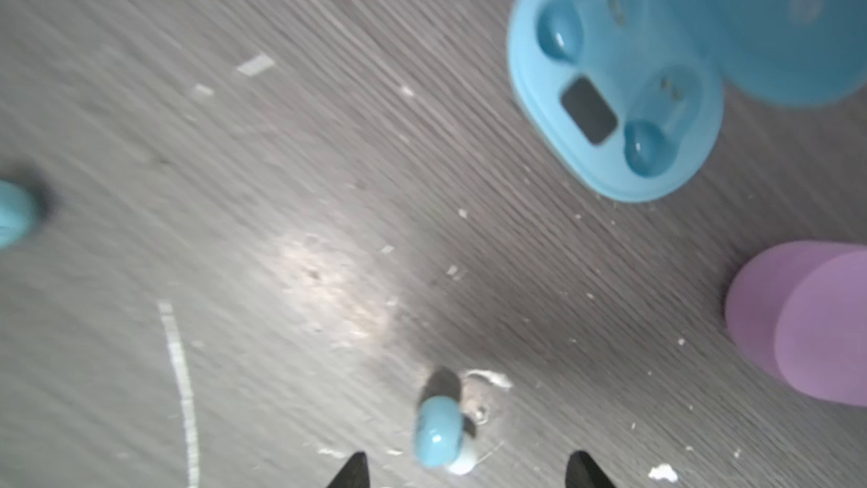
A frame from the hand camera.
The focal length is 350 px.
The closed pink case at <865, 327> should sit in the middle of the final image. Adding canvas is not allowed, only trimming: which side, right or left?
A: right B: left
B
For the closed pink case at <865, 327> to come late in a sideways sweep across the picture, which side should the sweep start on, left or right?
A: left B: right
A
